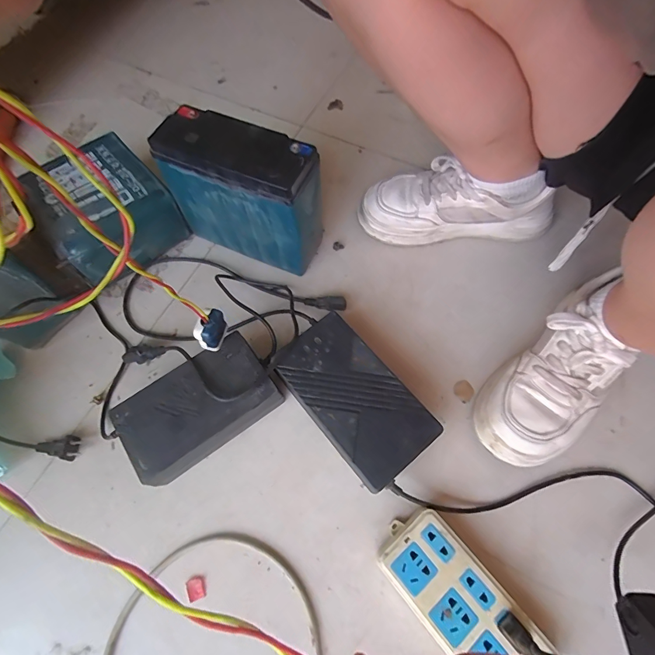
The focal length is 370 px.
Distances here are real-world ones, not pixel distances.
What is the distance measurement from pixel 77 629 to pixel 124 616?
46mm

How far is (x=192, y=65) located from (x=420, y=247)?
1.815 ft

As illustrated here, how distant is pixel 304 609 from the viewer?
37.1cm

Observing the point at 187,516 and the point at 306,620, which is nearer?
the point at 306,620

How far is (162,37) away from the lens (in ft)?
2.22

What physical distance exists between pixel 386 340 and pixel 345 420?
0.454 ft

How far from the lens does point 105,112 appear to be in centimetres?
64.6

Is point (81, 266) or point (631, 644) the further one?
point (81, 266)

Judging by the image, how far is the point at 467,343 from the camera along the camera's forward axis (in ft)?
1.59

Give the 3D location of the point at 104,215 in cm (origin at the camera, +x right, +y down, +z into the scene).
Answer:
(-27.2, -13.6, 45.4)

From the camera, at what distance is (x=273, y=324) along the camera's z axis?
1.603 ft

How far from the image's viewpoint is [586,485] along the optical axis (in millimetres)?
408

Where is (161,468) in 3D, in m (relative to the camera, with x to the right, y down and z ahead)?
(-0.167, 0.142, 0.376)

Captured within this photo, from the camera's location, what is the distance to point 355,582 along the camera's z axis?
15.15 inches

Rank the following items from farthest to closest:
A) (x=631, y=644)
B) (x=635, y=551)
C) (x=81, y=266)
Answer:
1. (x=81, y=266)
2. (x=635, y=551)
3. (x=631, y=644)

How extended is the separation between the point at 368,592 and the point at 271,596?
10.0 centimetres

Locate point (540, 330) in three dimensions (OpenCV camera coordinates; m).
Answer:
(0.273, 0.004, 0.478)

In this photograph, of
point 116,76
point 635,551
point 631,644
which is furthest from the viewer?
point 116,76

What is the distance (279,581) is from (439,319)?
35.5 cm

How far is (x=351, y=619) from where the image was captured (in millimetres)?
371

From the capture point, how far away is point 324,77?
26.19 inches

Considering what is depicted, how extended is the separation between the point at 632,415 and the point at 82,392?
2.181ft

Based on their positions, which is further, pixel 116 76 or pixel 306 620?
pixel 116 76
